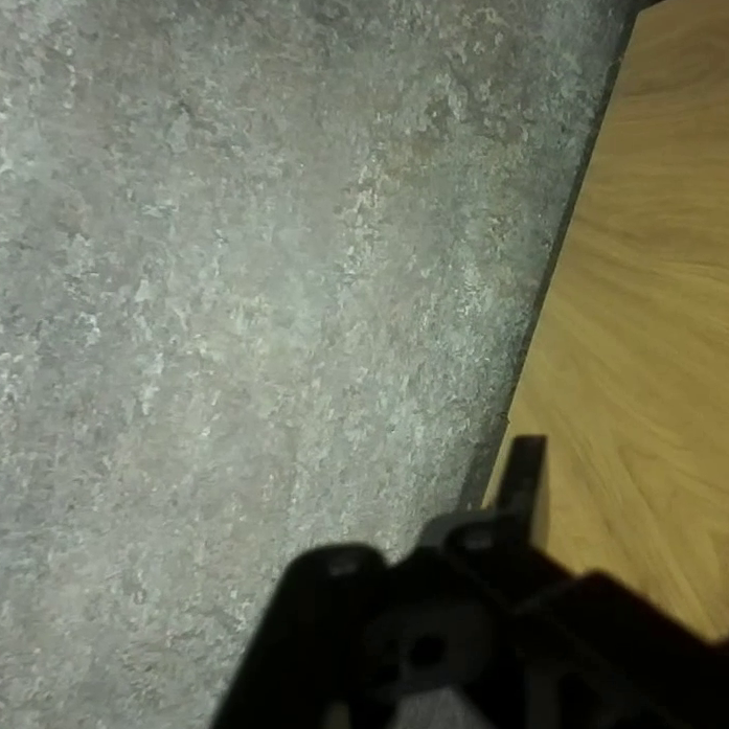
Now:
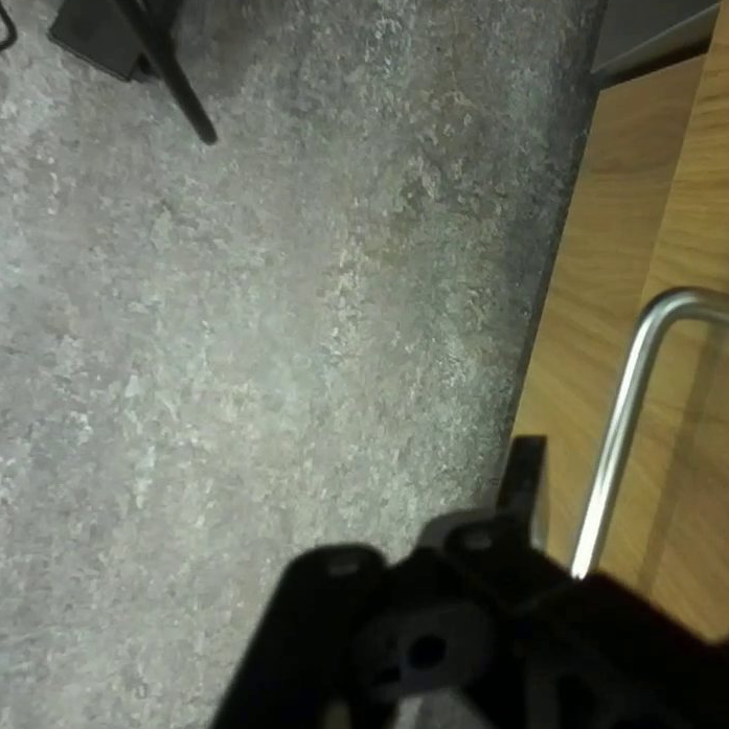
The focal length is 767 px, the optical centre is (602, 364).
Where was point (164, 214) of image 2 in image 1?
[182, 116]
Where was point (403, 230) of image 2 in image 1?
[425, 150]
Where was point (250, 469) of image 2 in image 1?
[258, 383]
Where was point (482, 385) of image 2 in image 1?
[497, 316]
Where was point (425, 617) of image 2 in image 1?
on the gripper
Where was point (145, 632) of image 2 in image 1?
[147, 540]
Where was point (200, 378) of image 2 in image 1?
[211, 287]
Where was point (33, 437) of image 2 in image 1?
[42, 335]
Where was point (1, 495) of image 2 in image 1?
[7, 391]
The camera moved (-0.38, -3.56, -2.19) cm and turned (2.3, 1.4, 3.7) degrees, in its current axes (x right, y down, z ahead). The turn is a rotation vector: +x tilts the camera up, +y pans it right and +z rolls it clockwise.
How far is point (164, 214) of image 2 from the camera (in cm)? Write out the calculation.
Same point in image 1: (182, 116)
Lens distortion: small
With the camera's turn undone = (182, 116) rotated by (-2.3, -1.4, -3.7) degrees = (148, 174)
Parallax in y = 174 - 214 = -40 px
Pixels from centre = 174 - 364 = -190 px
Depth = (focal length * move down - pixels from centre * move ahead) / parallax = (767 * (-3.56) - (-190) * (-2.19)) / (-40) = (-2730.52 - 416.1) / (-40) = -3146.62 / (-40) = 78.7 cm
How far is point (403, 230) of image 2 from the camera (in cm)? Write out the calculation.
Same point in image 1: (425, 150)
Lens distortion: small
With the camera's turn undone = (425, 150) rotated by (-2.3, -1.4, -3.7) degrees = (395, 194)
Parallax in y = 194 - 230 = -36 px
Pixels from centre = 194 - 364 = -170 px
Depth = (focal length * move down - pixels from centre * move ahead) / parallax = (767 * (-3.56) - (-170) * (-2.19)) / (-36) = (-2730.52 - 372.3) / (-36) = -3102.82 / (-36) = 86.2 cm
